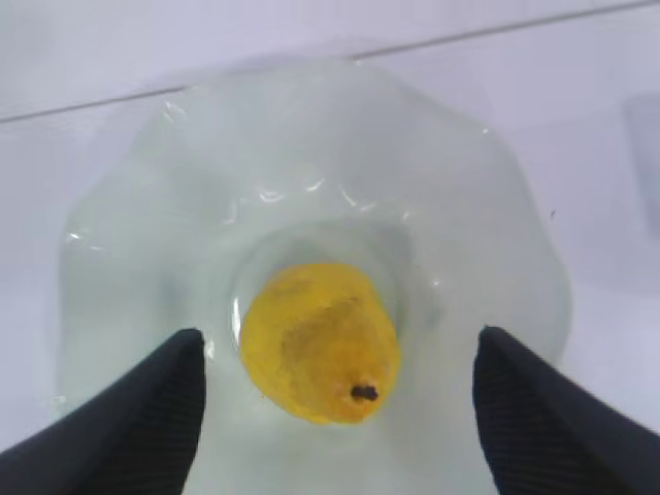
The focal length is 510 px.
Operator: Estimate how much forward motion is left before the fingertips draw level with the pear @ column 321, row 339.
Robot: I'd say 0.070 meters.
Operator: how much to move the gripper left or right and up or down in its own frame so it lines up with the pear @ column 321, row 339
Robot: Shift 0.006 meters to the left and 0.039 meters down.
